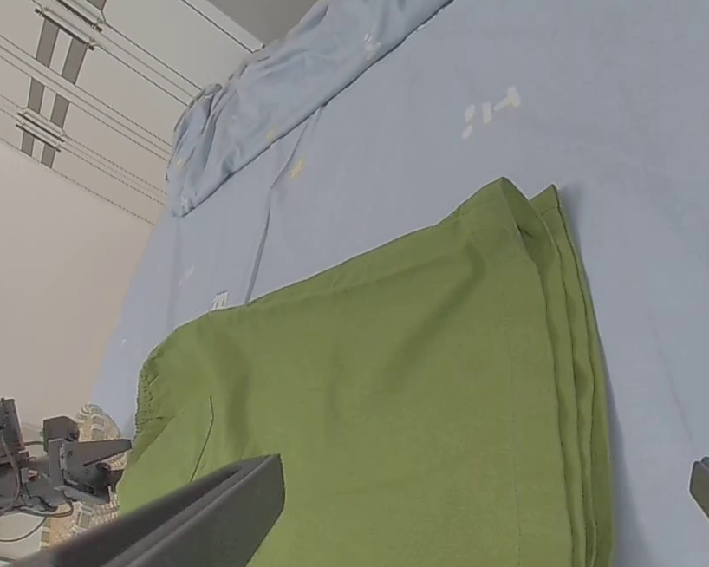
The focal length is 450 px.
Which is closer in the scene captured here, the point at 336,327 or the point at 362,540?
the point at 362,540

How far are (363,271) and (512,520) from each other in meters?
0.175

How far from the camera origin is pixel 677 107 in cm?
17.0

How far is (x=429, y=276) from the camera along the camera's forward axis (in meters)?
0.242

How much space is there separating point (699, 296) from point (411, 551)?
0.157m

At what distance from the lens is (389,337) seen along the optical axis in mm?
255

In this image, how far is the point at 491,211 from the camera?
200mm

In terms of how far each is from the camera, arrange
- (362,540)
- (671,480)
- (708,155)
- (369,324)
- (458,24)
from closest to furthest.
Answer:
(671,480) → (708,155) → (362,540) → (369,324) → (458,24)

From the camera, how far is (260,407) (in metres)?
0.316

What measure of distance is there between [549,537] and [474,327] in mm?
107

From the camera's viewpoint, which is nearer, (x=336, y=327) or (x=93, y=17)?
(x=336, y=327)

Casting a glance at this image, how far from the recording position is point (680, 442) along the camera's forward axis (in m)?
0.125

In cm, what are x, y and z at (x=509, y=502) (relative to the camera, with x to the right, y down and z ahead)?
(5.4, 8.3, 15.1)

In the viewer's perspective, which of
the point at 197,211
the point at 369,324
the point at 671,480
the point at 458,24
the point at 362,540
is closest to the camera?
the point at 671,480

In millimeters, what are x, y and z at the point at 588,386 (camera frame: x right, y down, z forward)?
(90, 42, 158)

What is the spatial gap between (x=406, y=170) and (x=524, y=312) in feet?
0.609

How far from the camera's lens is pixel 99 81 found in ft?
4.863

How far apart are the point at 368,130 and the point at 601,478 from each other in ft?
1.244

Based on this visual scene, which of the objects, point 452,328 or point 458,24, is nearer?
point 452,328

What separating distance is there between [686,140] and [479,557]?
201mm

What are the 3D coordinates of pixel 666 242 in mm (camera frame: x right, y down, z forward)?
(128, -16, 155)

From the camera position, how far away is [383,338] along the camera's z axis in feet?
0.845

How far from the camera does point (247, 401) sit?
0.328m
